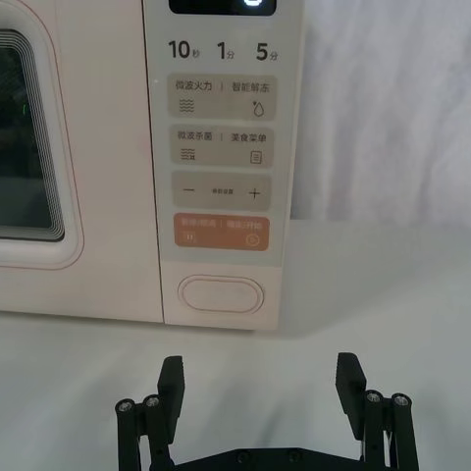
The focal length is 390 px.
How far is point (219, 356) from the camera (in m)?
0.27
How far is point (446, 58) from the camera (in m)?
0.47
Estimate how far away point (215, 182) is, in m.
0.23
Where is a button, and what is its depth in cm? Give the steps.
Position in the image: (204, 293)
Endpoints: (178, 291), (263, 297)
Size in the image = sqrt((263 - 178)^2 + (297 - 291)^2) = 85 px
Actual size: about 5.7 cm
Distance from the camera = focal length * actual size / size in the image = 390 * 5.7 / 85 = 26.2 cm
